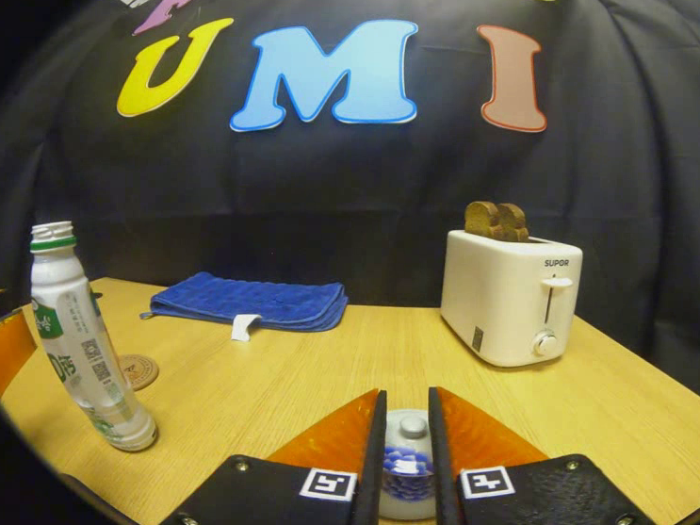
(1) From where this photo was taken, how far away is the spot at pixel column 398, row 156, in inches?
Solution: 19.4 in
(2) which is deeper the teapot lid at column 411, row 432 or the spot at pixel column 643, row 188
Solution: The spot at pixel column 643, row 188
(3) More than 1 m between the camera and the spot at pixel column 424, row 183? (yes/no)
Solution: No
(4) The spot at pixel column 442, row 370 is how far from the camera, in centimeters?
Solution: 31.0 cm
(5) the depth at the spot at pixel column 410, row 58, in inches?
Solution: 17.5 in
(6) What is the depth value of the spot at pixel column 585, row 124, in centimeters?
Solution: 41.8 cm
